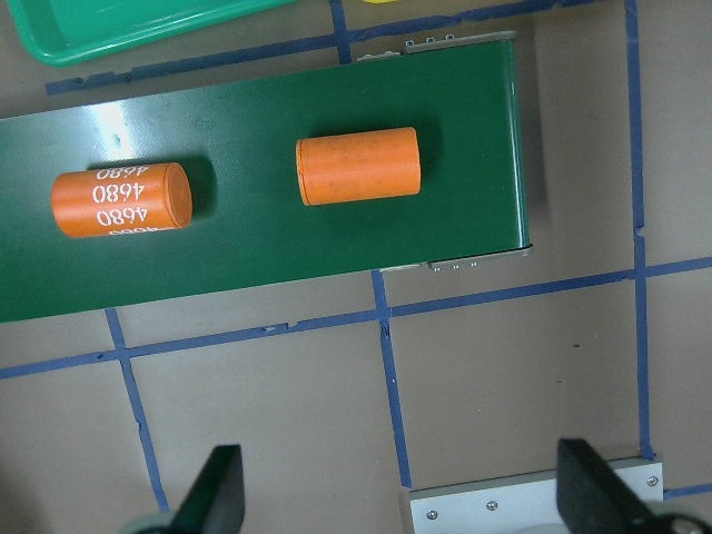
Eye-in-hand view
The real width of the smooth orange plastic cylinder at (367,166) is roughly 4.4 cm.
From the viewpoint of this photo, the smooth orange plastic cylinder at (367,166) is 34.6 cm away.
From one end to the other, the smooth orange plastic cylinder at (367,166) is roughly 8.1 cm.
